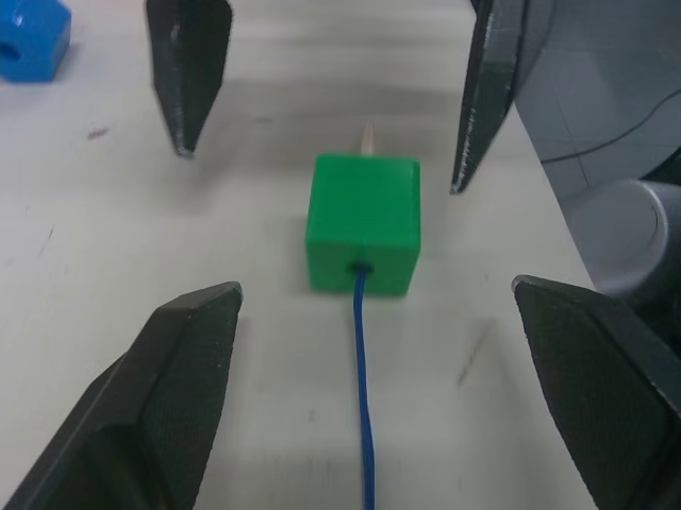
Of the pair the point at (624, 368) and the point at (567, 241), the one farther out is the point at (567, 241).
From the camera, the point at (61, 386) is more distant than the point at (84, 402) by 4.6 cm.
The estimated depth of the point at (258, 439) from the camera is 10.2 cm.
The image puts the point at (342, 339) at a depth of 11.6 cm.
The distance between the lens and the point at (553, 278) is 12.8 cm.
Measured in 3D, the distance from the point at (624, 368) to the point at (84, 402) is 8.2 cm.
